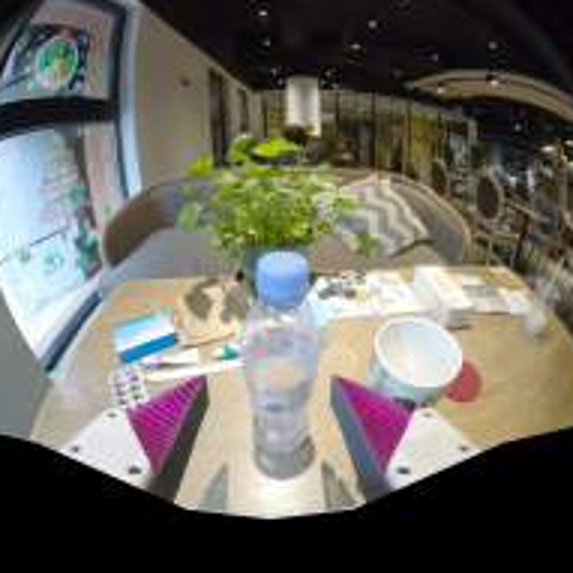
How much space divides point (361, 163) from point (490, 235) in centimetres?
423.5

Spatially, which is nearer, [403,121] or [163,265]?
[163,265]

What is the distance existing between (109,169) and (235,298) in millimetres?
1474

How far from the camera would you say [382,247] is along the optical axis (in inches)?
46.01

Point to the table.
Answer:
(520, 391)

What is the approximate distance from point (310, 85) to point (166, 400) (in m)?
5.587

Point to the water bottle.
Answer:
(286, 364)

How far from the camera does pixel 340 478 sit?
0.706ft

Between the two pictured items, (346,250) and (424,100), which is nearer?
(346,250)

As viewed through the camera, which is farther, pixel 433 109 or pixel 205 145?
pixel 433 109

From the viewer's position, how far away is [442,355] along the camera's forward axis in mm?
221

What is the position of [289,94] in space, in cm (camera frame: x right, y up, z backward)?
(11.7, 373.1, -409.5)

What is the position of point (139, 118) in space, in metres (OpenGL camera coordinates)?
(-0.973, 1.133, -1.276)

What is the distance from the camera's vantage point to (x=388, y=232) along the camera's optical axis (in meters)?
1.181

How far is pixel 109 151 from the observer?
3.898ft

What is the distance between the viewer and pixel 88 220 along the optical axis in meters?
1.090

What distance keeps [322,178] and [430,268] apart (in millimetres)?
299

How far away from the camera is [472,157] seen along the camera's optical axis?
4.402 meters

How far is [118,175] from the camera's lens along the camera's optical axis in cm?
133.5
